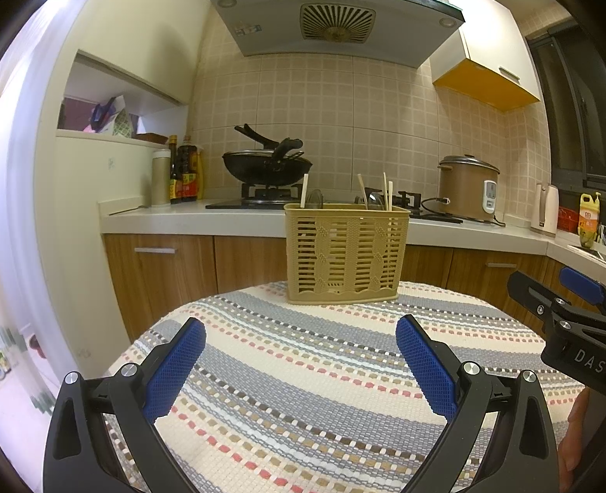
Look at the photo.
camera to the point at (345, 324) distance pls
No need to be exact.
308 mm.
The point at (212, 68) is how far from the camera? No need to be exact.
912 mm.
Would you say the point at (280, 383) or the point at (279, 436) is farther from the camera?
The point at (280, 383).
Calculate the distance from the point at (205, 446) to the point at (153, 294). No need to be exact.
572 mm.
